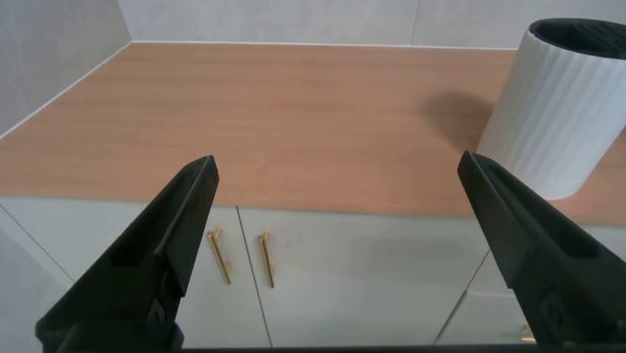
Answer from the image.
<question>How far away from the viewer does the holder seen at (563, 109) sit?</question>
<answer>36.6 centimetres</answer>
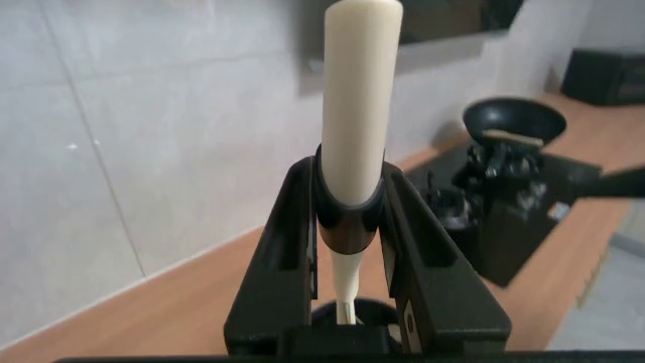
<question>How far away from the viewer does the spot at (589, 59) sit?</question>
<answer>158.8 centimetres</answer>
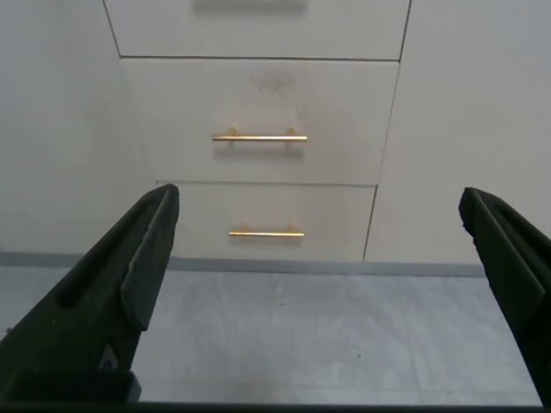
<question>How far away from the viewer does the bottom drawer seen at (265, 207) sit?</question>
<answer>72.2 centimetres</answer>
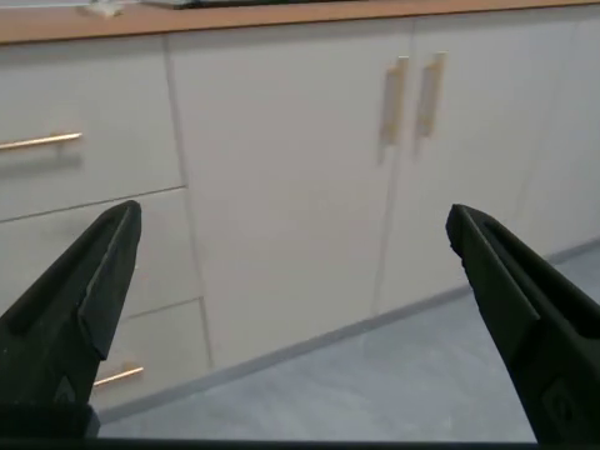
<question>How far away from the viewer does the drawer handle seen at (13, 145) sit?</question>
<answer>46.7 centimetres</answer>
